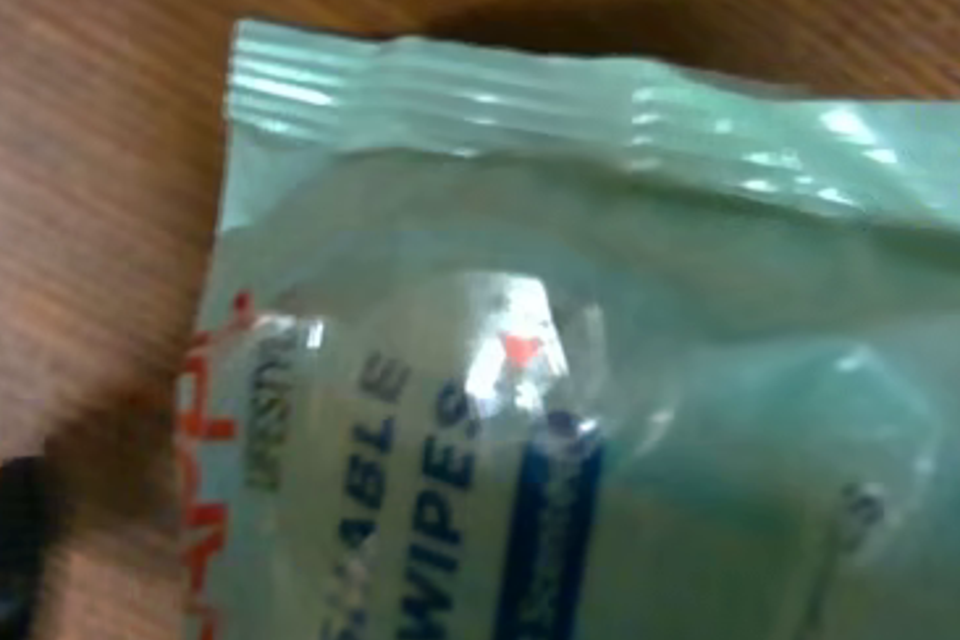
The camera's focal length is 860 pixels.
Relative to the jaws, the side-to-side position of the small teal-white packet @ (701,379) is 15 millimetres right.
